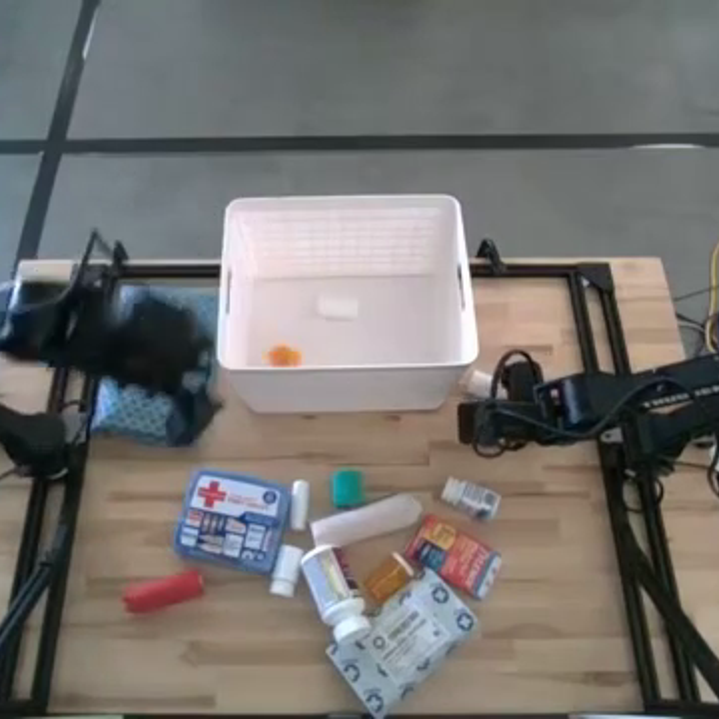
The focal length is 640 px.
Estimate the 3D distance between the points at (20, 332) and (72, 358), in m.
0.05
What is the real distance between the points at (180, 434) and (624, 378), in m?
0.52
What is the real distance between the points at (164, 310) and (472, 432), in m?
0.51
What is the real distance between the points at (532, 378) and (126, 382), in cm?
56.8
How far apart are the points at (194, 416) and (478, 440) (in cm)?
44.7
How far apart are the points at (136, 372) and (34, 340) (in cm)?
11.7
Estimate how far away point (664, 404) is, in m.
0.75
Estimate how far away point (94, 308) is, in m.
0.61
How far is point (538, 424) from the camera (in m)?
0.81
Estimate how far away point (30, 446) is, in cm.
88.5
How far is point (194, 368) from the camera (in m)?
0.79
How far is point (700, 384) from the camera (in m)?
0.71
